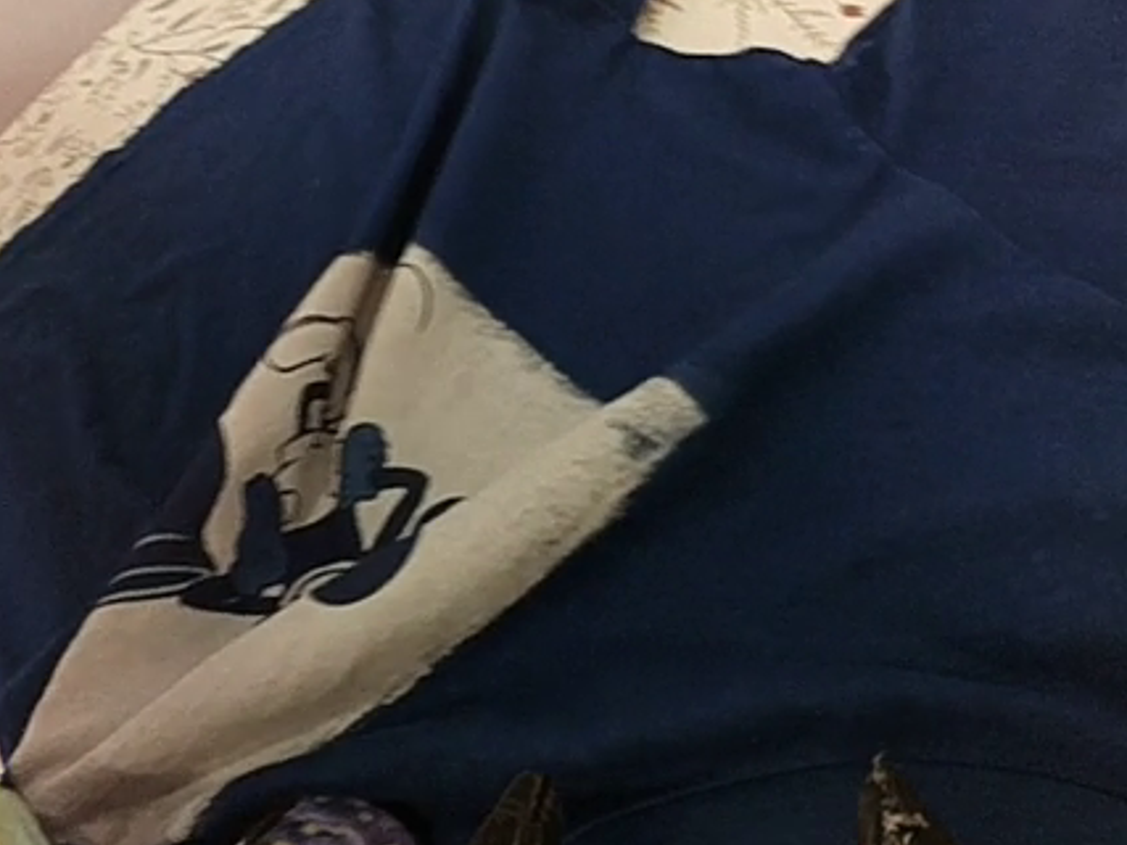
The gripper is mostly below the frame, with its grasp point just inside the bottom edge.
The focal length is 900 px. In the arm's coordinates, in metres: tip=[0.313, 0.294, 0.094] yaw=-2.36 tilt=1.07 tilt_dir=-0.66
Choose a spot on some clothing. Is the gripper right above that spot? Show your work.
Clothing: pixel (956, 402)
Where the gripper would land: (805, 842)
Offset right in the image ≈ 0.043 m
Offset up in the image ≈ 0.096 m
Image right, in the arm's axes = (cos(yaw), sin(yaw)) = (cos(-2.36), sin(-2.36)) = (-0.710, -0.704)
Image up, in the arm's axes = (-sin(yaw), cos(yaw)) = (0.704, -0.710)
Move = offset right × image right + offset up × image up = 0.043 × (-0.710, -0.704) + 0.096 × (0.704, -0.710) = (0.037, -0.098) m
Goal = tip + move = (0.313, 0.294) + (0.037, -0.098) = (0.350, 0.196) m
Distance to move = √(0.037² + (-0.098)²) = 0.105 m
Lined up (within 0.02 m)? 0.105 ≥ 0.02, so no
